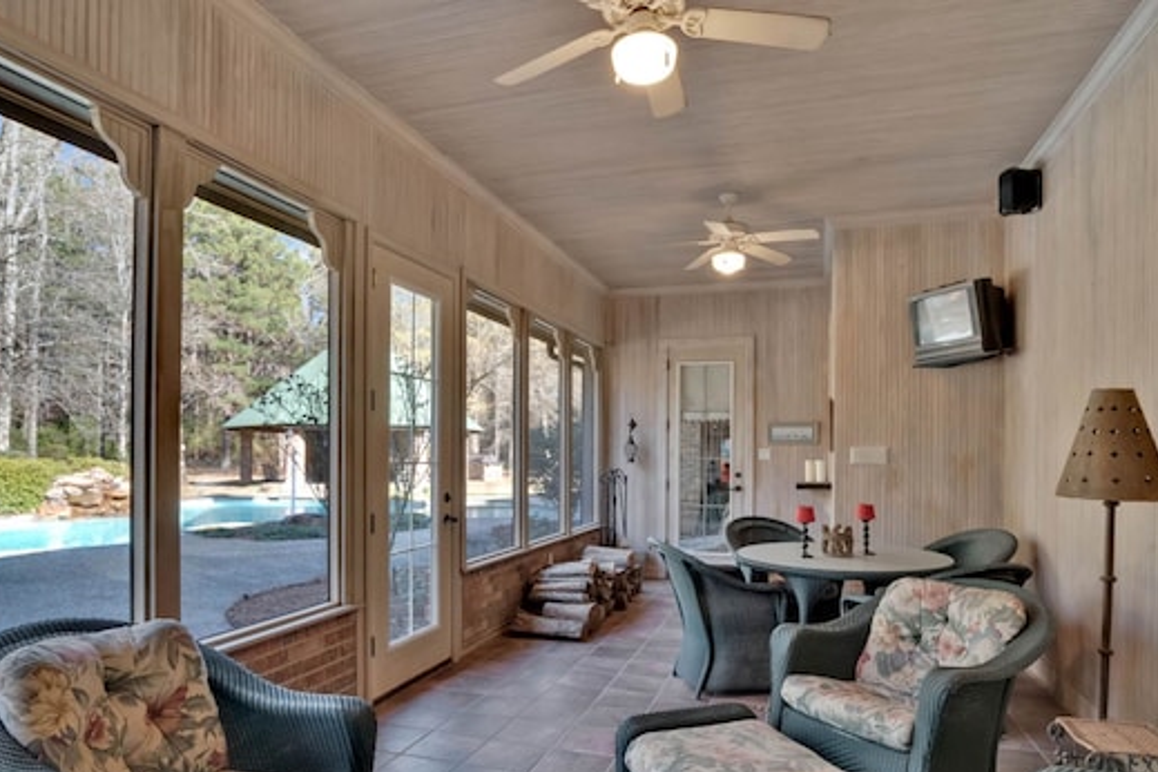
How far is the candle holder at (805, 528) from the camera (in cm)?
393.8
